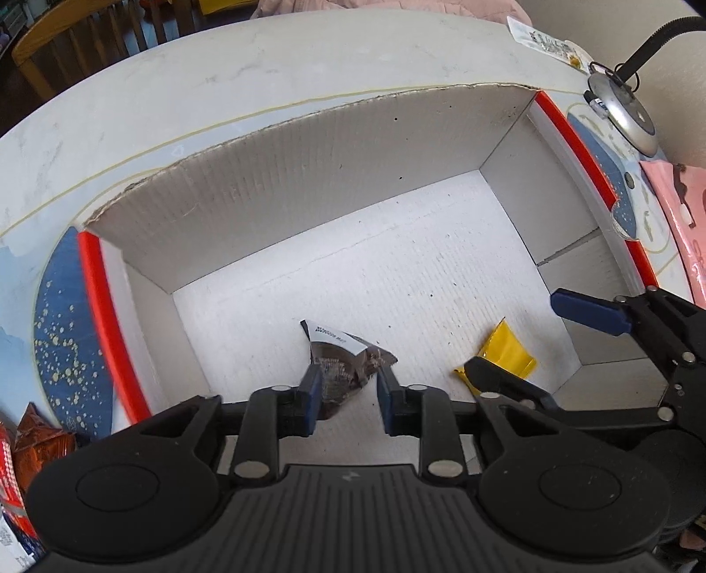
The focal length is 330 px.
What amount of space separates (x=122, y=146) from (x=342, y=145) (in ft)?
0.741

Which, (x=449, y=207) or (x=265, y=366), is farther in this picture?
(x=449, y=207)

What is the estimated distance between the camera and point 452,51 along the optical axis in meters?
0.316

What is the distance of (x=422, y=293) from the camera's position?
0.230 meters

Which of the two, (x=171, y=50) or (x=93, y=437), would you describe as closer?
(x=93, y=437)

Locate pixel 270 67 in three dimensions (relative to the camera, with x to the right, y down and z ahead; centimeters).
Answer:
(-7.9, -23.0, 26.9)

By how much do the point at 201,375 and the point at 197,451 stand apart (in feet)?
0.454

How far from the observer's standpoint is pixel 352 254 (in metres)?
0.230

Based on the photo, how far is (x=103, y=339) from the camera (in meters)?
0.096

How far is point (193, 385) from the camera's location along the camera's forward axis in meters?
0.168

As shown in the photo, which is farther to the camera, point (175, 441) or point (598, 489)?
point (175, 441)

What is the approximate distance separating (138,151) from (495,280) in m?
0.323

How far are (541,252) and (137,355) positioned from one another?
27.9 centimetres

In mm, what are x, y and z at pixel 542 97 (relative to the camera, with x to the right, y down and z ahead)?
(131, -133, 164)

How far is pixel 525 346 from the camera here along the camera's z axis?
231 mm

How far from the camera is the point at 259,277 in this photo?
217 millimetres

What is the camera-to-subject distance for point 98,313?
0.098 metres

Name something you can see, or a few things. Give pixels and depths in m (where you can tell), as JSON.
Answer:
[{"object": "dark brown snack packet", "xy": [342, 368]}, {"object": "white cardboard box", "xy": [309, 185], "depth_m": 0.179}]
